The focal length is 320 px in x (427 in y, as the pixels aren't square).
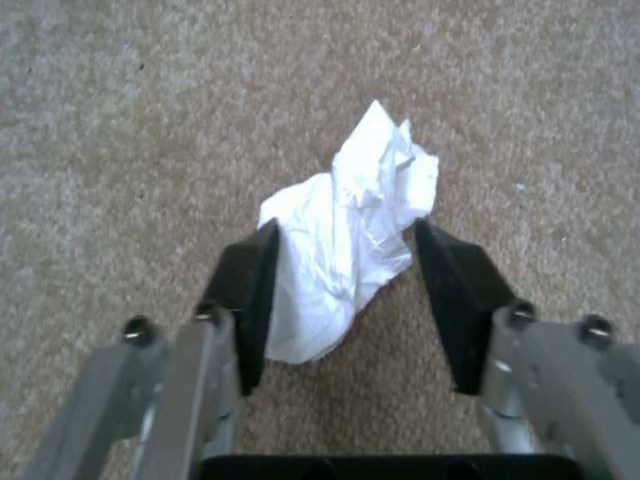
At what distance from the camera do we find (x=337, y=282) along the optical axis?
4.05 inches

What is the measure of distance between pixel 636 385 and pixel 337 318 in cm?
7.1

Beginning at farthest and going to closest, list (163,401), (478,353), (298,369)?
(298,369) > (478,353) > (163,401)

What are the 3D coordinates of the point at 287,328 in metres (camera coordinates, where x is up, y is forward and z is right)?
(-0.022, 0.105, -0.011)

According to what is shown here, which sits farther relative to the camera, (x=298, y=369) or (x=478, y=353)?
(x=298, y=369)

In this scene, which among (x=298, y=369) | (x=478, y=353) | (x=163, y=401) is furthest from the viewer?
(x=298, y=369)

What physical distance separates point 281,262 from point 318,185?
0.079 feet

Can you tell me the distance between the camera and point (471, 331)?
0.263 feet

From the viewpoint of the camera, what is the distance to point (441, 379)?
12.4cm

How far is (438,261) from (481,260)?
0.01m

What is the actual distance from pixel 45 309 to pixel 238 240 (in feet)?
0.23

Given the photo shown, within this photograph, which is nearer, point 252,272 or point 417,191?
point 252,272

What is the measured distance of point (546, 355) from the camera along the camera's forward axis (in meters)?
0.06

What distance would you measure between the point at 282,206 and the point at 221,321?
0.05 m

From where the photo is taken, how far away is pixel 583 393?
0.183 ft

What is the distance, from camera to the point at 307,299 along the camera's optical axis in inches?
4.13

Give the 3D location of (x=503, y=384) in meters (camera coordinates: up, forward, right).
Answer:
(-0.026, 0.075, 0.043)

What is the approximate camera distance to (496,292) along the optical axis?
0.266 ft

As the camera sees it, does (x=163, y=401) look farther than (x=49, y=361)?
No

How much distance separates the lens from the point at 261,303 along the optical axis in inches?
3.46

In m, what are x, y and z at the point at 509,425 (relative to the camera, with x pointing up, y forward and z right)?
(-0.035, 0.079, 0.047)

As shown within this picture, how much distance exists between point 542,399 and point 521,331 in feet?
0.04

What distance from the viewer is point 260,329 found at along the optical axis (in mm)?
86
